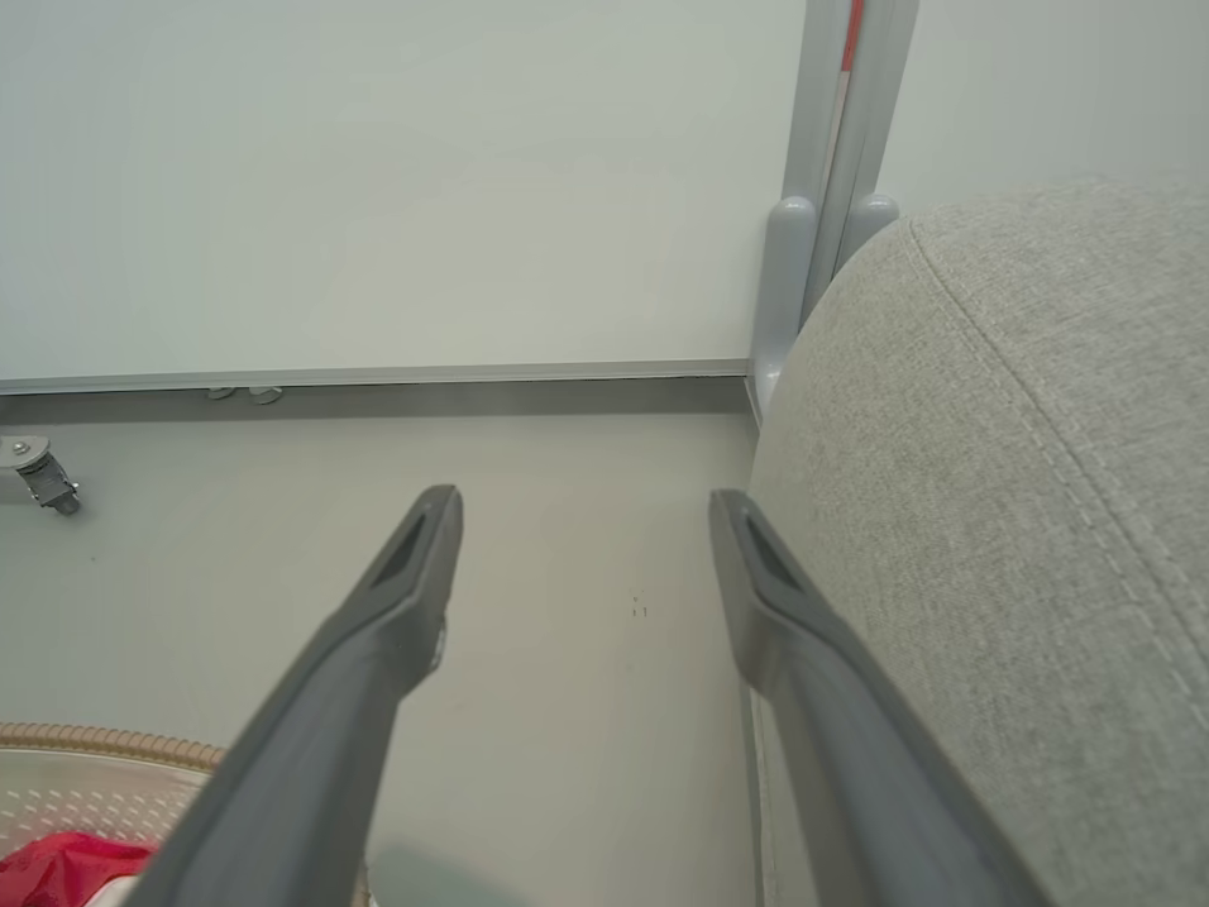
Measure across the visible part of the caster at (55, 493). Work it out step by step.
Physical size ≈ 6.0 cm
Edges: (34, 464), (71, 514)
Size in the image = √((71 − 34)² + (514 − 464)²) = 62 px
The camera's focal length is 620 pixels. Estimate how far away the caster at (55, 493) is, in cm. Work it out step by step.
Distance from the camera = focal length × physical size ÷ size in the image = 620 × 6.0 ÷ 62 = 60.0 cm
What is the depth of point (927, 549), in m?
0.16
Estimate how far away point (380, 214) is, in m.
0.55
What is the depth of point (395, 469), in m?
0.65
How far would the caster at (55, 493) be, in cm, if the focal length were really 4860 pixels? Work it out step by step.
Distance from the camera = focal length × physical size ÷ size in the image = 4860 × 6.0 ÷ 62 = 470.3 cm
